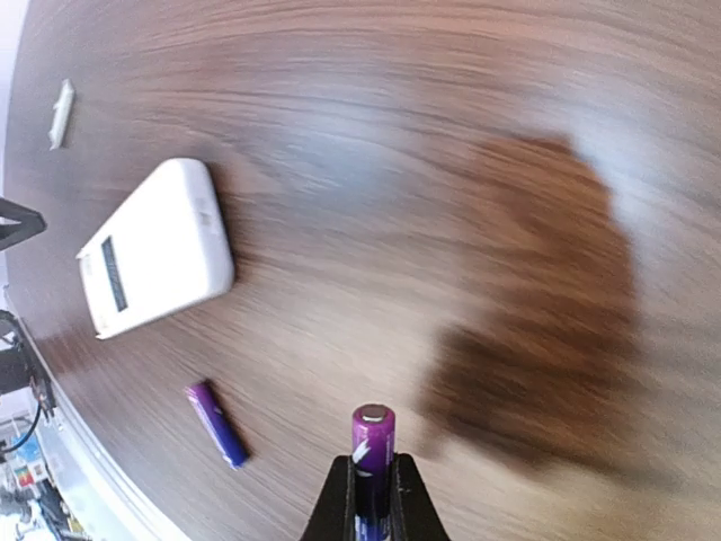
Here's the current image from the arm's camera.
**Question:** Tell me the distance from the camera to the spot at [509, 34]. Report lengths in centimetres.
**Answer:** 8.0 centimeters

**Question:** The spot at [127, 445] — depth? Report lengths in centimetres.
**Answer:** 23.7 centimeters

**Question:** Does the spot at [277, 420] appear deeper in the image than the spot at [610, 526]? Return a boolean.
**Answer:** True

**Question:** Tell me the distance between the spot at [544, 307] and the spot at [610, 526]. Report lengths in centimetres.
**Answer:** 7.8 centimeters

**Question:** please estimate depth for the spot at [427, 202]
Report lengths in centimetres.
**Answer:** 9.9 centimeters

